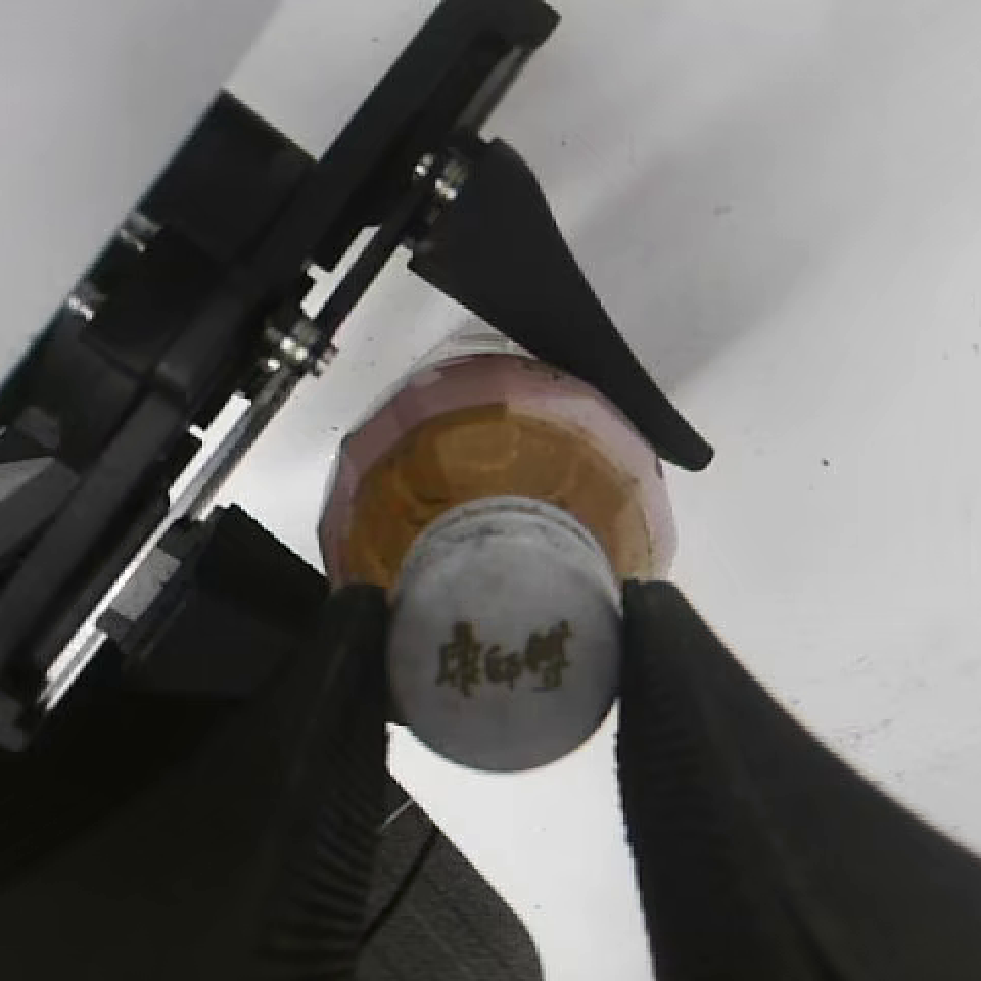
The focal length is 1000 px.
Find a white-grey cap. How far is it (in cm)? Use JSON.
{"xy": [505, 624], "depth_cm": 12.2}
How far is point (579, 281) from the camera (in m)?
0.184
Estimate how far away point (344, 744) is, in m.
0.089
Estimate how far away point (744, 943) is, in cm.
6.5
